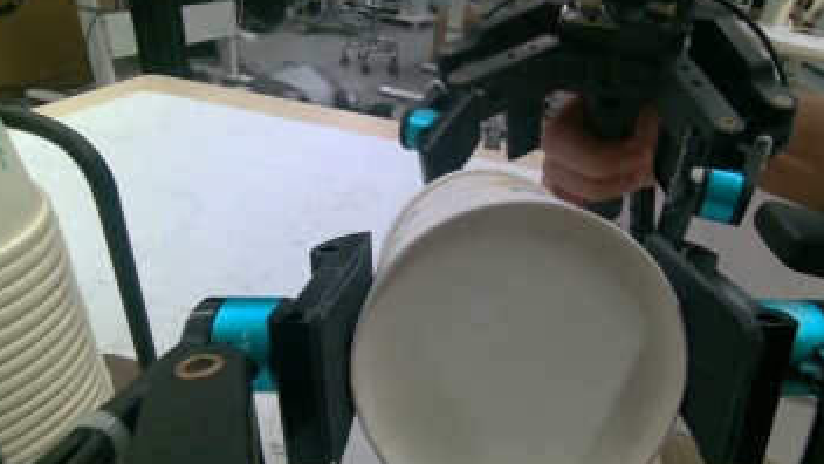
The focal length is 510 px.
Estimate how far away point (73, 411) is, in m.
0.168
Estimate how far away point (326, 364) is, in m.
0.077
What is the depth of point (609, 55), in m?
0.195
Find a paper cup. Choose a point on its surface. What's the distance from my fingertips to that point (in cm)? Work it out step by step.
Where the fingertips would meet: at (504, 300), depth ≈ 11.4 cm
Paper cup: at (518, 369), depth ≈ 8.3 cm
Forward = object depth − fingertip depth = 8.3 − 11.4 = -3.1 cm
Right of the fingertips ≈ 0.0 cm
Down from the fingertips ≈ 0.9 cm
Straight-line distance = √(forward² + right² + down²) = √((-3.1)² + 0.0² + 0.9²) = 3.2 cm
